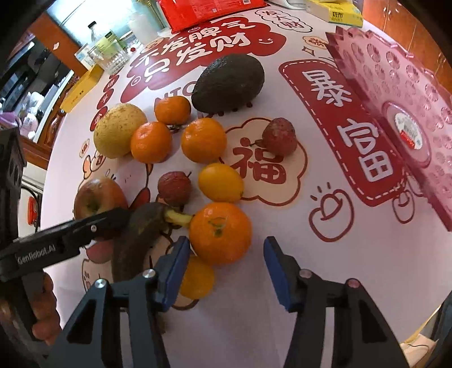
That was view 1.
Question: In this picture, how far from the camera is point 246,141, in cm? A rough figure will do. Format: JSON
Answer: {"answer_cm": 16}

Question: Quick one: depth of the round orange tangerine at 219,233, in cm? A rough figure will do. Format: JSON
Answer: {"answer_cm": 10}

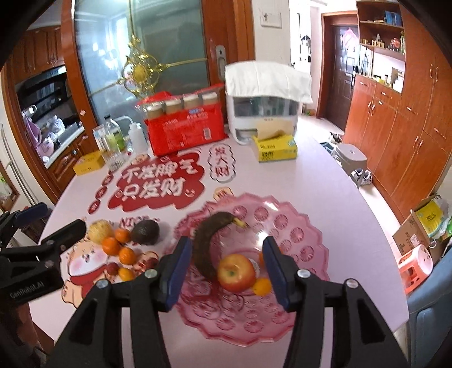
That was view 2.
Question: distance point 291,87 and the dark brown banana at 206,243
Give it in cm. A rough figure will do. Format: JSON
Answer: {"answer_cm": 52}

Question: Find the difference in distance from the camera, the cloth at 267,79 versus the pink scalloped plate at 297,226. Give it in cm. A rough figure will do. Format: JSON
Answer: {"answer_cm": 14}

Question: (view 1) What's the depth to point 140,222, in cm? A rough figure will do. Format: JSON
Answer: {"answer_cm": 13}

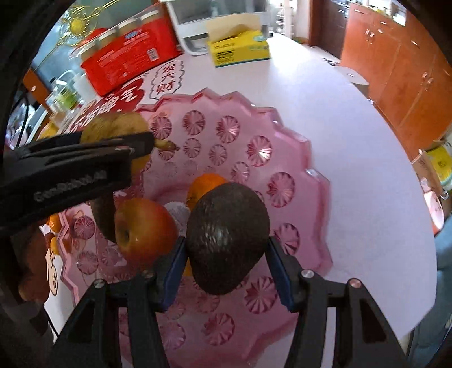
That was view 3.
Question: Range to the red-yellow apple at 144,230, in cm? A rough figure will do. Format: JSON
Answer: {"answer_cm": 12}

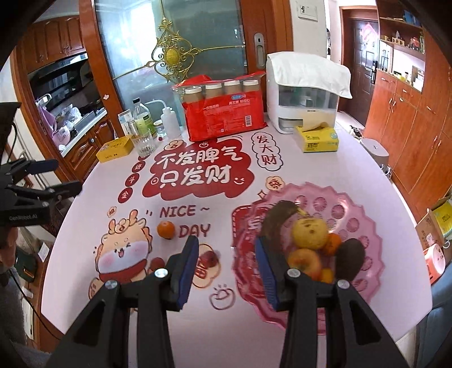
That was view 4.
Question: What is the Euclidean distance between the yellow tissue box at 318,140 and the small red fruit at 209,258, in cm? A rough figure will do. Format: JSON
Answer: {"answer_cm": 45}

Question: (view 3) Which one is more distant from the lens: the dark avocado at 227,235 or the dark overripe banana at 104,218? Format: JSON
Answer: {"answer": "dark overripe banana"}

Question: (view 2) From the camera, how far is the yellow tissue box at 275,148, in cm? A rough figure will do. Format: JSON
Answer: {"answer_cm": 50}

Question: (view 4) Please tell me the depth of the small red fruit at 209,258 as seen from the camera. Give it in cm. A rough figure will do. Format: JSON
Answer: {"answer_cm": 29}

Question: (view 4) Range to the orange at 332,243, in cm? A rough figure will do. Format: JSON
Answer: {"answer_cm": 26}

